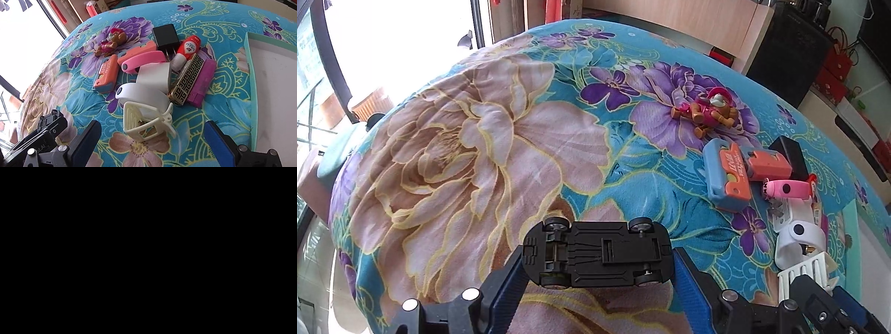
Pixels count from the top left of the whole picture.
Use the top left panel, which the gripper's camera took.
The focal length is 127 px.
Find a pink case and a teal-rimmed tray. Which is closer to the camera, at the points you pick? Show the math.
Pink case: at (143, 63), depth ≈ 16.3 cm
Teal-rimmed tray: at (252, 88), depth ≈ 12.1 cm
Comparison: 12.1 < 16.3
Answer: teal-rimmed tray
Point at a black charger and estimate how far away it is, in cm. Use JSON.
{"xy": [165, 36], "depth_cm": 20.0}
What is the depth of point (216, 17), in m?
0.232
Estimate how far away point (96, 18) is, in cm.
42.0
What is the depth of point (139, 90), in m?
0.127
